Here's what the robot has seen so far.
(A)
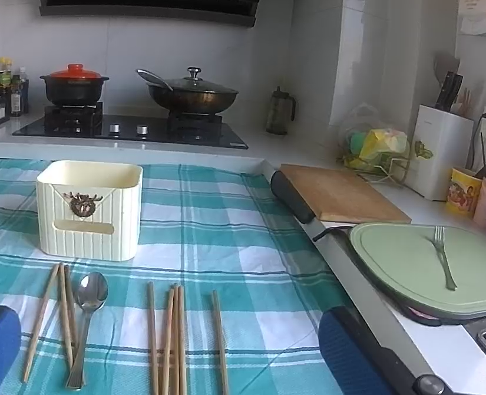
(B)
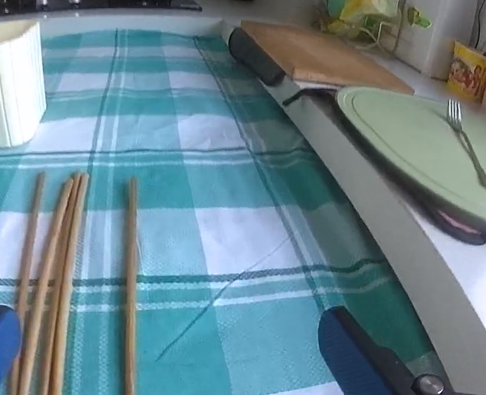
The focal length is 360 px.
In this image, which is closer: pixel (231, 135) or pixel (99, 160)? pixel (99, 160)
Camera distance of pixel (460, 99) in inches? 25.6in
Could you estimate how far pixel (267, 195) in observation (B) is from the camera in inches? 14.0in
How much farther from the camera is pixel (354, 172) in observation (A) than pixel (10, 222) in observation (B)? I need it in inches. 31.4in
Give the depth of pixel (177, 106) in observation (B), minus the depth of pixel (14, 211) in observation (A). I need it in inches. -5.9in
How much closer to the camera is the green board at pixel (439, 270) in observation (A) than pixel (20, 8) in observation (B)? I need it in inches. 9.0in
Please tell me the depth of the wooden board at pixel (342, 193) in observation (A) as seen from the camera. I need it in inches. 30.8in
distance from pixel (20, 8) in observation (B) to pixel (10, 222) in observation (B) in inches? 32.3in
